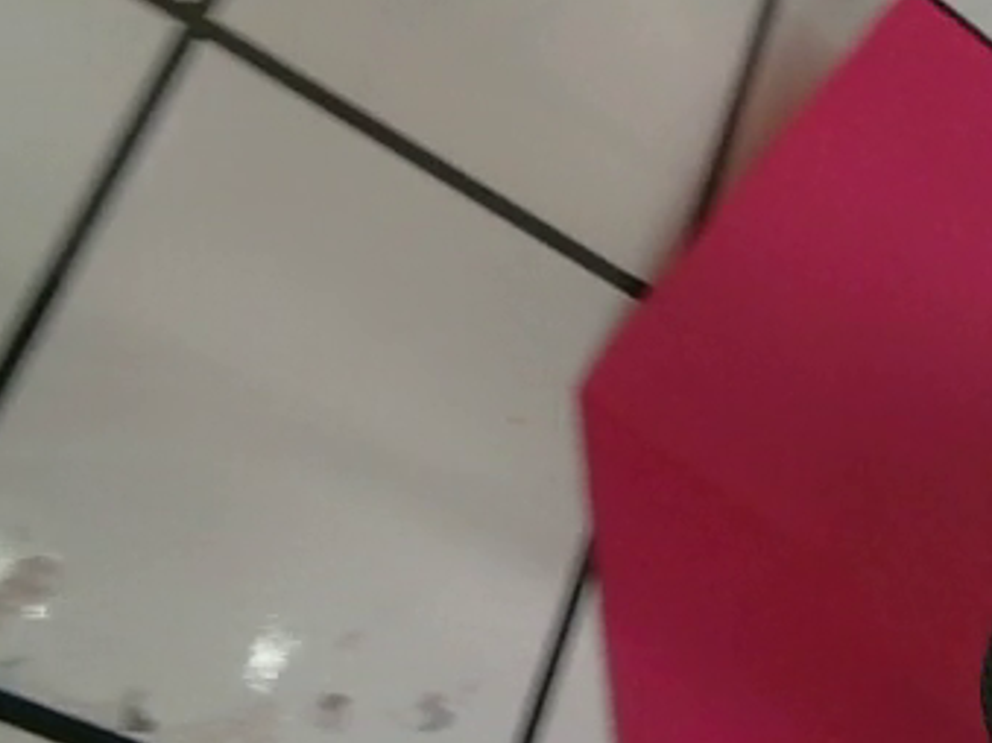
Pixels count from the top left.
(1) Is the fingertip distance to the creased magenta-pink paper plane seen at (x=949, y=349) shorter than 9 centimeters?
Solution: nope
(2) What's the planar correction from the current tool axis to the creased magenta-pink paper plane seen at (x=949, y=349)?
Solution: right: 9.4 centimeters; down: 4.1 centimeters
